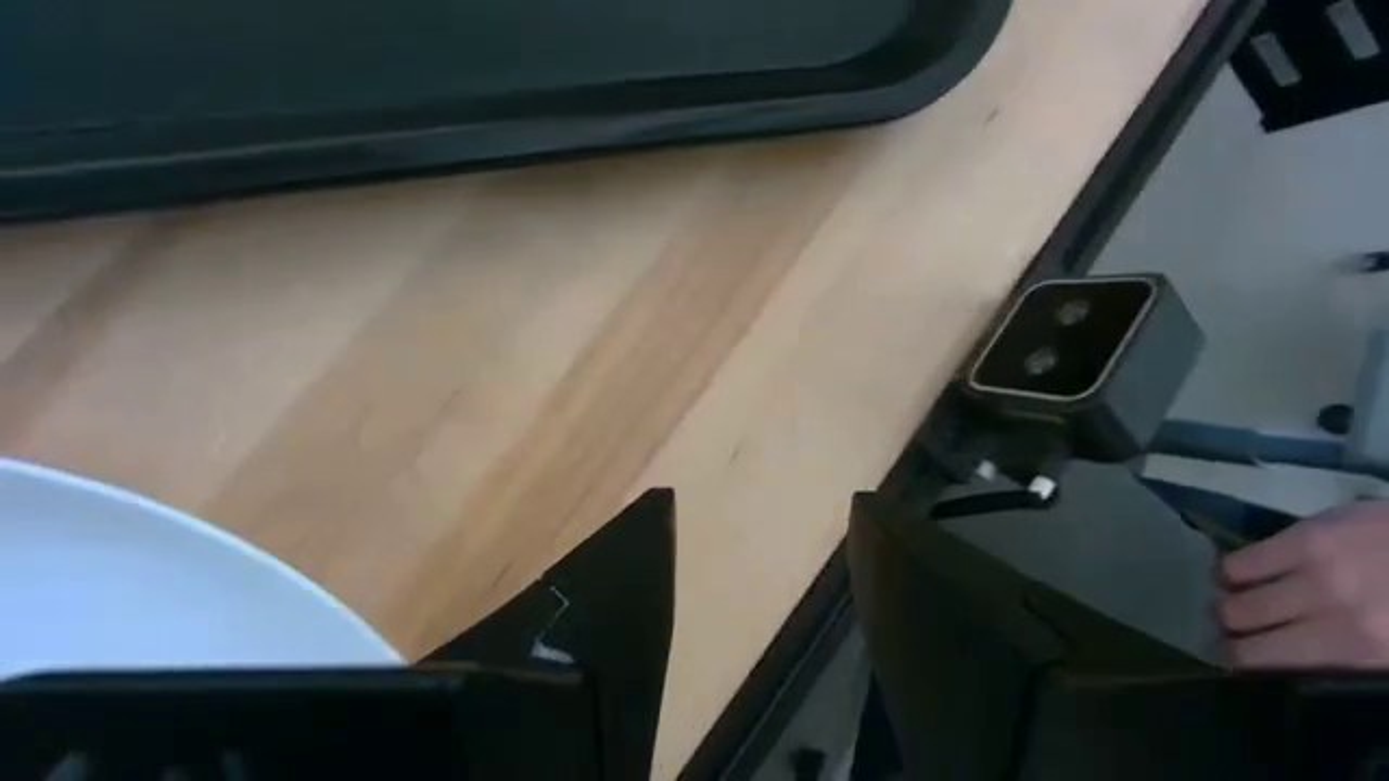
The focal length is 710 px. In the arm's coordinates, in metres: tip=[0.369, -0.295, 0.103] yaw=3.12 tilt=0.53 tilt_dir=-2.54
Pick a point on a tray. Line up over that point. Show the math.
Tray: at (181, 100)
Going straight down, the gripper lands at: (586, 449)
Offset right in the image ≈ -0.094 m
Offset up in the image ≈ 0.085 m
Image right, in the arm's axes = (cos(yaw), sin(yaw)) = (cos(3.12), sin(3.12)) = (-1.000, 0.022)
Image up, in the arm's axes = (-sin(yaw), cos(yaw)) = (-0.022, -1.000)
Move = offset right · image right + offset up · image up = -0.094 · (-1.000, 0.022) + 0.085 · (-0.022, -1.000) = (0.092, -0.087) m
New position = tip + move = (0.369, -0.295) + (0.092, -0.087) = (0.461, -0.382) m
Distance to move = √(0.092² + (-0.087)²) = 0.127 m
Lined up before moving (within 0.02 m)? 0.127 ≥ 0.02, so no
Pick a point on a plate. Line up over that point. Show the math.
Plate: at (137, 593)
Going straight down, the gripper lands at: (586, 449)
Offset right in the image ≈ -0.102 m
Offset up in the image ≈ -0.025 m
Image right, in the arm's axes = (cos(yaw), sin(yaw)) = (cos(3.12), sin(3.12)) = (-1.000, 0.022)
Image up, in the arm's axes = (-sin(yaw), cos(yaw)) = (-0.022, -1.000)
Move = offset right · image right + offset up · image up = -0.102 · (-1.000, 0.022) + (-0.025) · (-0.022, -1.000) = (0.103, 0.023) m
New position = tip + move = (0.369, -0.295) + (0.103, 0.023) = (0.472, -0.272) m
Distance to move = √(0.103² + 0.023²) = 0.106 m
Lined up before moving (within 0.02 m)? 0.106 ≥ 0.02, so no
